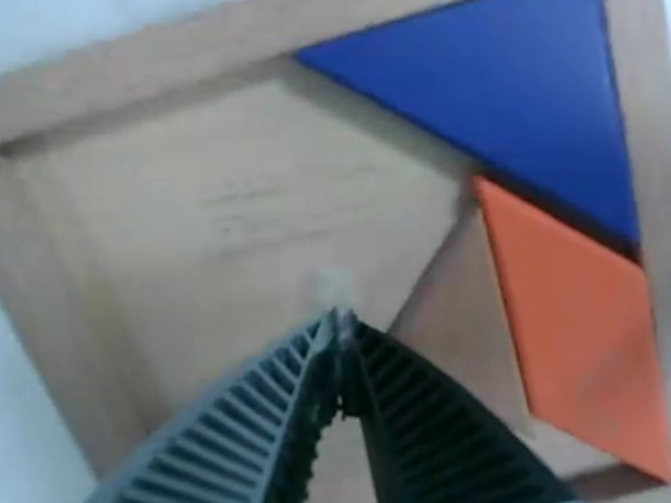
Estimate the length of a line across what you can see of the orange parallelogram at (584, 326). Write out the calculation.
True size ≈ 2.5 cm
Edge pixels: (513, 344), (649, 311)
Apparent size = √((649 - 513)² + (344 - 311)²) = 140 px
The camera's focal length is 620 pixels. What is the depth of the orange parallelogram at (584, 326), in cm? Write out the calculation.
Depth = focal length × true size / apparent size = 620 × 2.5 / 140 = 11.1 cm
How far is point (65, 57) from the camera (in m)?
0.098
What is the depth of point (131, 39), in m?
0.097
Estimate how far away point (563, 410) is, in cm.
11.6
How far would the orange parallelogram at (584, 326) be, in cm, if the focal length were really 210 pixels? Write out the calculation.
Depth = focal length × true size / apparent size = 210 × 2.5 / 140 = 3.8 cm
